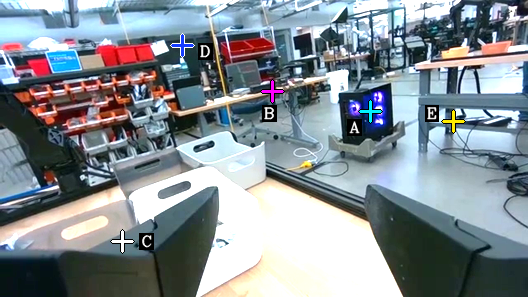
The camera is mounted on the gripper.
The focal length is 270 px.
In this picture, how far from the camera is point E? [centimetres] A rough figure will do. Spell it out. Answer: Two hundred thirty-four centimetres
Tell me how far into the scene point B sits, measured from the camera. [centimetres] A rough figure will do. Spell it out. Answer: Two hundred sixty-nine centimetres
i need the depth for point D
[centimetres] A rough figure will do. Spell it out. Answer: Three hundred ninety-nine centimetres
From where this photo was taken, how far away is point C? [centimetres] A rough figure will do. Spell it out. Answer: Six centimetres
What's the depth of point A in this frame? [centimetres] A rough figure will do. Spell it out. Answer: Two hundred fifty centimetres
